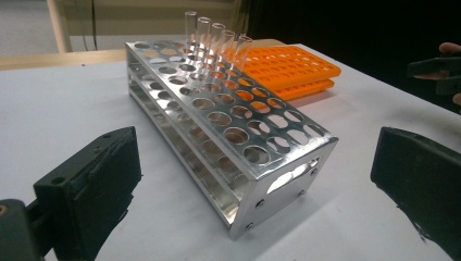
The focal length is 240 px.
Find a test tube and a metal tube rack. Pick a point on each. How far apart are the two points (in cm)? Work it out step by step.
Test tube: at (190, 13), depth ~ 30.1 cm
Metal tube rack: at (251, 148), depth ~ 16.9 cm
Offset in the image plane ~ 17.6 cm
Depth offset = 30.1 - 16.9 = 13.2 cm
Total distance = sqrt(offset in the image plane**2 + depth offset**2) = sqrt(17.6**2 + 13.2**2) = 22.0 cm
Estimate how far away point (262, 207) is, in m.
0.19
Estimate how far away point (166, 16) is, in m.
1.59
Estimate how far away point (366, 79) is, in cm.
58.1
